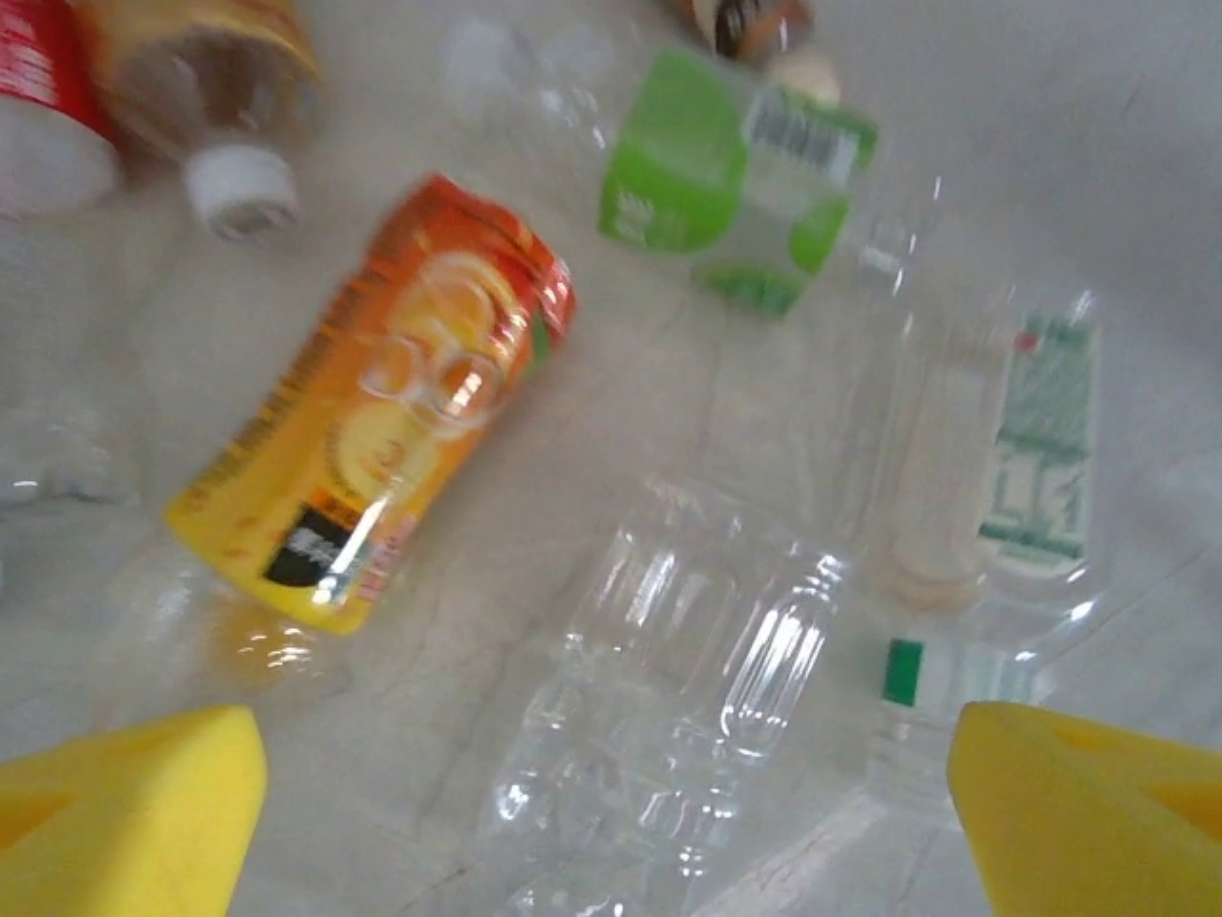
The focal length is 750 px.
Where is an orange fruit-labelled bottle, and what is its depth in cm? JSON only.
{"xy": [373, 411], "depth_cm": 19.7}
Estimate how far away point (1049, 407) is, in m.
0.209
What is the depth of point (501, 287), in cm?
20.6
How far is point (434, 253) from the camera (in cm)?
20.2
